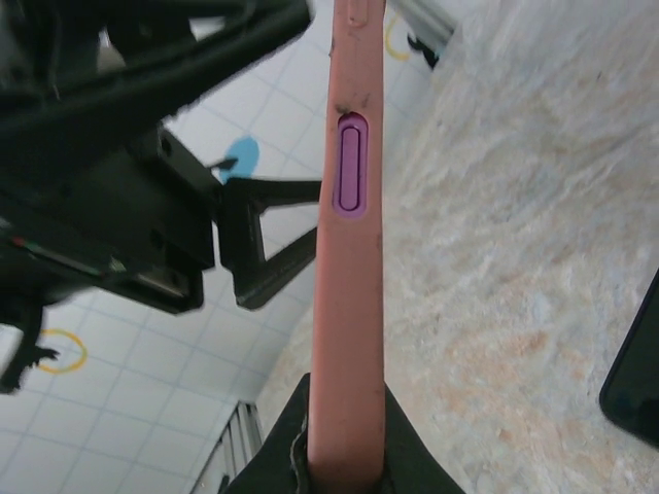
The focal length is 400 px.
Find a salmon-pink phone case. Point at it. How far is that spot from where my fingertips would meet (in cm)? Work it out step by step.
Where the fingertips would meet: pixel (342, 394), depth ≈ 9.5 cm
Salmon-pink phone case: pixel (346, 395), depth ≈ 6.1 cm
Ahead = object depth - fingertip depth = 6.1 - 9.5 = -3.4 cm
Right of the fingertips ≈ 0.0 cm
Down from the fingertips ≈ -1.2 cm
Total distance = √(ahead² + right² + down²) = √((-3.4)² + 0.0² + (-1.2)²) = 3.6 cm
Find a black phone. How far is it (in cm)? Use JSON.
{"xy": [630, 390], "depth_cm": 19.3}
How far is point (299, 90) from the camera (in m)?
0.65
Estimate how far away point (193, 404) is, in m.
0.67
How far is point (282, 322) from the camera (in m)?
0.69
